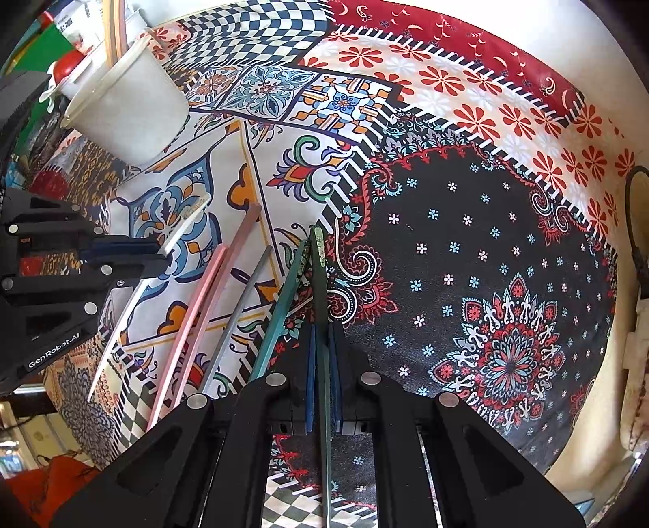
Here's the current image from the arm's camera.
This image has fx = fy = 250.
<question>Roughly how far is the point at [273, 170] from the teal chopstick at [280, 313] in the actual scene?
A: 8.8 cm
B: 38.3 cm
C: 18.4 cm</question>
<answer>A: 8.8 cm</answer>
<question>quick q: the point at [162, 212] farther from cam than the teal chopstick at [280, 313]?
A: No
B: Yes</question>
<answer>B: Yes</answer>
<question>Work out how far the point at [482, 276] is from the camera's viewpoint.
A: 47.6 cm
B: 23.9 cm
C: 12.0 cm</question>
<answer>C: 12.0 cm</answer>
<question>Using depth, how far is the point at [215, 154] from the point at [162, 212]?
A: 10.1 cm
B: 5.8 cm
C: 1.9 cm
D: 3.4 cm</question>
<answer>B: 5.8 cm</answer>
